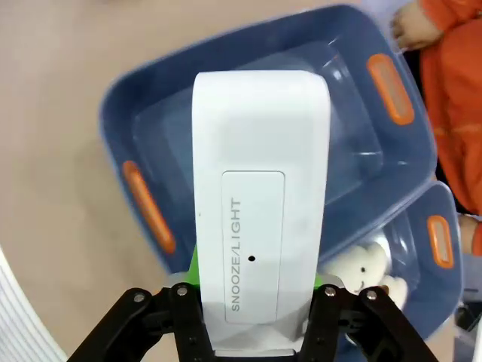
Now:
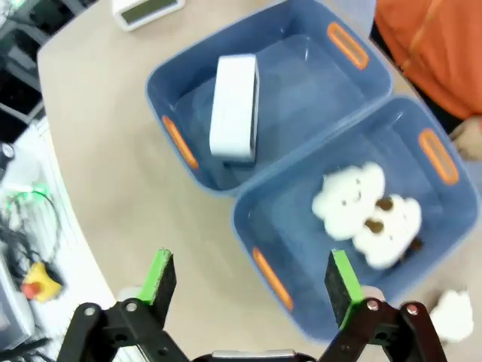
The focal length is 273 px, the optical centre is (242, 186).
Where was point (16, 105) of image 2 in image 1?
out of view
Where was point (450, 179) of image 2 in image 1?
[444, 262]
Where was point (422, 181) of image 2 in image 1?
[412, 251]
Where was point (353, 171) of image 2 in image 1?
[358, 255]
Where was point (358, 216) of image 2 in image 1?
hidden
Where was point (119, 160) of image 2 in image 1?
[51, 188]
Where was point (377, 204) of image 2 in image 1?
hidden
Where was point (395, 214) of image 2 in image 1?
hidden
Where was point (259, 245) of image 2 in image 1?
hidden
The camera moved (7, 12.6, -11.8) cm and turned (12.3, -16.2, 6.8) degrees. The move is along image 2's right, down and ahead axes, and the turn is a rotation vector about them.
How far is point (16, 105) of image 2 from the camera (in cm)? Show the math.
Same point in image 1: out of view, so can't triangulate
Estimated depth ≈ 131.5 cm
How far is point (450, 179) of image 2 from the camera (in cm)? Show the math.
Same point in image 1: (444, 262)
Lens distortion: too large to triangulate
Estimated depth ≈ 28.9 cm
